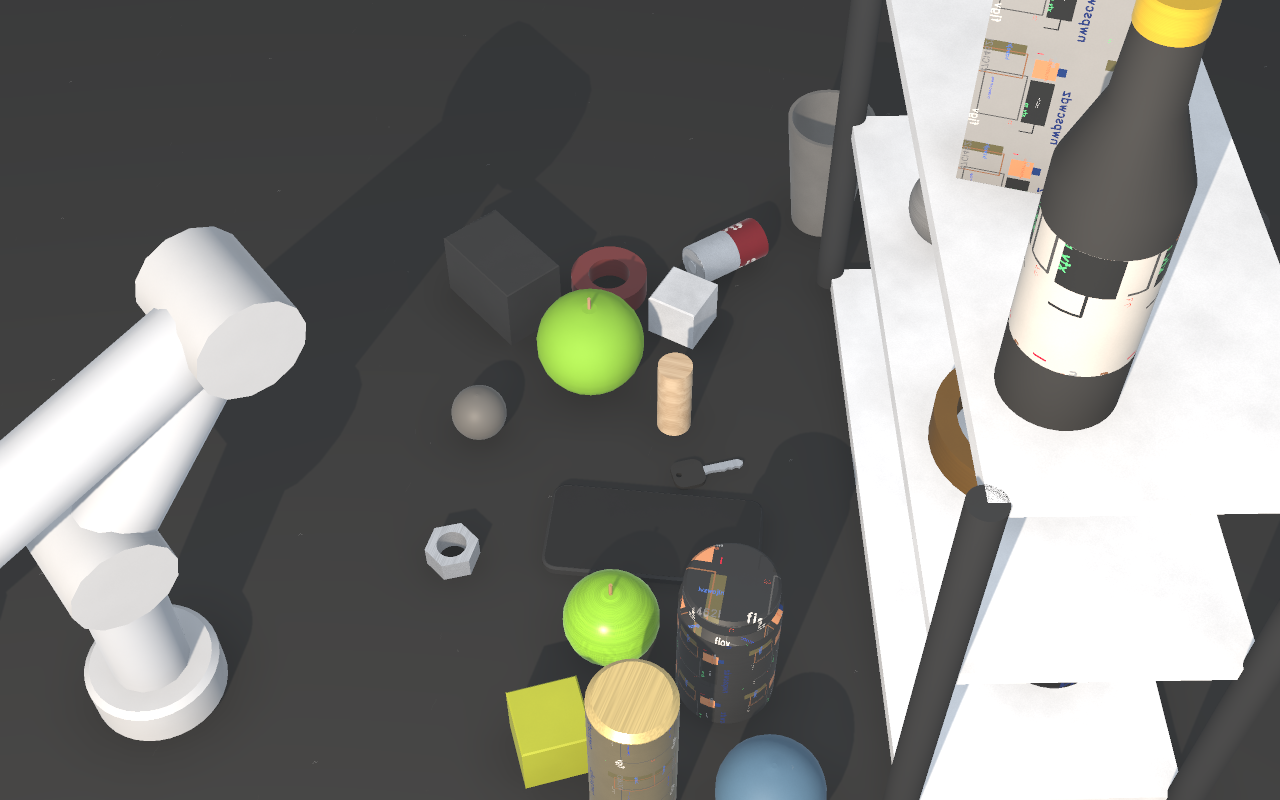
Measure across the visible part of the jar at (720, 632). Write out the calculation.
Physical size ≈ 6.1 cm
Opposite edges: (677, 630), (779, 635)
Size in pixels = √((779 - 677)² + (635 - 630)²) = 102 px
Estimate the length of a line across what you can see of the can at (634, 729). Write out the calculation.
Physical size ≈ 5.0 cm
Opposite edges: (586, 729), (678, 729)
Size in pixels = 678 - 586 = 92 px
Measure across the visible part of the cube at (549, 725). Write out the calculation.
Physical size ≈ 6.0 cm
Opposite edges: (539, 684), (562, 778)
Size in pixels = √((562 - 539)² + (778 - 684)²) = 97 px
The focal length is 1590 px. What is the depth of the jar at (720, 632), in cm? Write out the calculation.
Distance = focal length × physical size / size in pixels = 1590 × 6.1 / 102 = 95.1 cm
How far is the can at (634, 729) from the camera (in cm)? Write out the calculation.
Distance = focal length × physical size / size in pixels = 1590 × 5.0 / 92 = 86.4 cm
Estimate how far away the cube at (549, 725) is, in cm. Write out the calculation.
Distance = focal length × physical size / size in pixels = 1590 × 6.0 / 97 = 98.4 cm
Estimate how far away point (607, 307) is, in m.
1.143
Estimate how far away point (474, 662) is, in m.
1.041
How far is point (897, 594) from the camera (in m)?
1.061
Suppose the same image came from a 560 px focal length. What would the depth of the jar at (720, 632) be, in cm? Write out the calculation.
Distance = focal length × physical size / size in pixels = 560 × 6.1 / 102 = 33.5 cm
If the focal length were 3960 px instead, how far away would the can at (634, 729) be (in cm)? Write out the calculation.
Distance = focal length × physical size / size in pixels = 3960 × 5.0 / 92 = 215.2 cm
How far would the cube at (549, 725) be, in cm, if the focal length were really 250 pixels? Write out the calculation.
Distance = focal length × physical size / size in pixels = 250 × 6.0 / 97 = 15.5 cm
